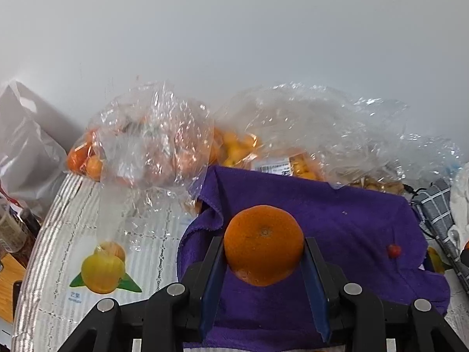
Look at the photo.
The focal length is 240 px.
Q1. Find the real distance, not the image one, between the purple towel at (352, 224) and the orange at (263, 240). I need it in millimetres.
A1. About 268mm

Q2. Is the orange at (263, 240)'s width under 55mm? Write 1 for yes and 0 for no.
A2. 1

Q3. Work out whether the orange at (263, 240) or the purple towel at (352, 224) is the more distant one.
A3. The purple towel

